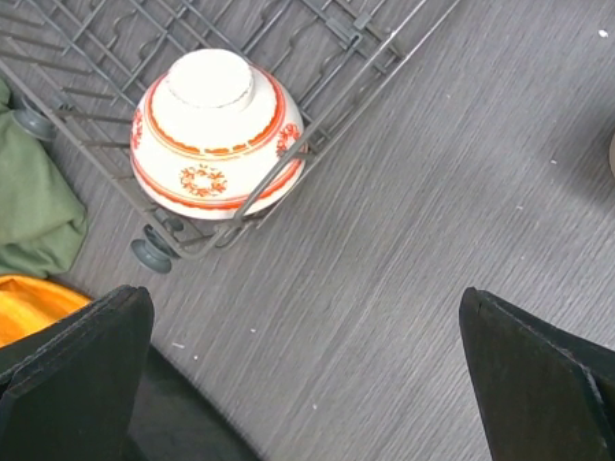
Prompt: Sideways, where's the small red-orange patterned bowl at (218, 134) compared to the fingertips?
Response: From here, 5cm left.

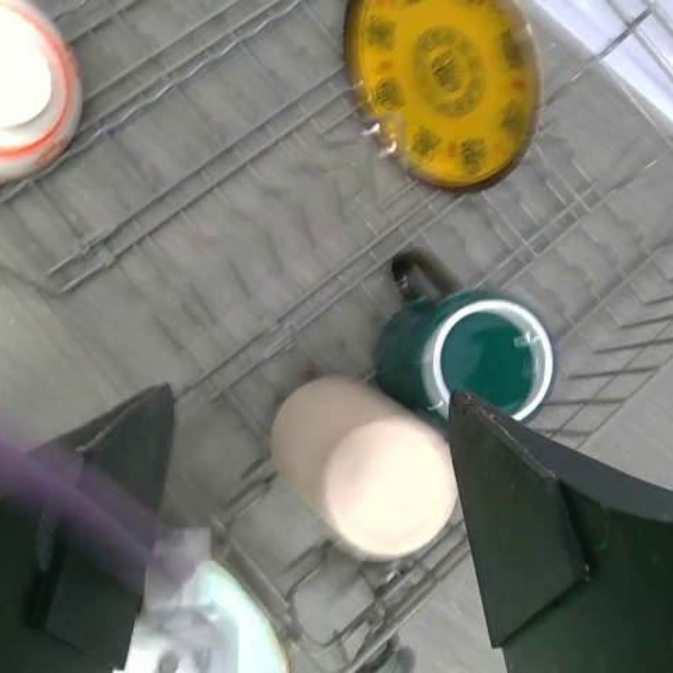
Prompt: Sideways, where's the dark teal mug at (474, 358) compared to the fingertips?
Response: From here, 8cm right.

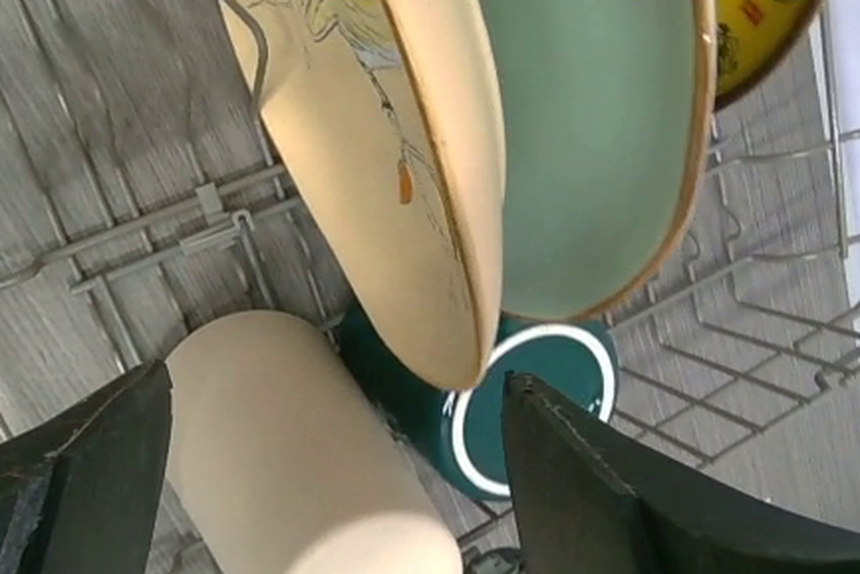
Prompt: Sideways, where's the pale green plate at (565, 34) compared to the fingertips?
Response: From here, 6cm right.

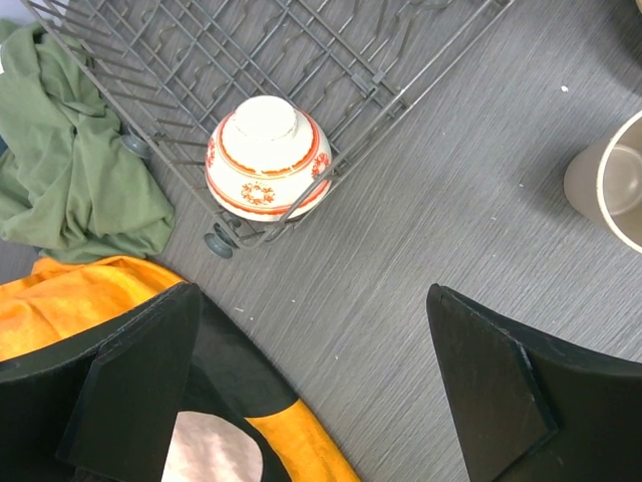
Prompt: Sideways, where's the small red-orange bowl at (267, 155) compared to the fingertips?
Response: From here, 4cm left.

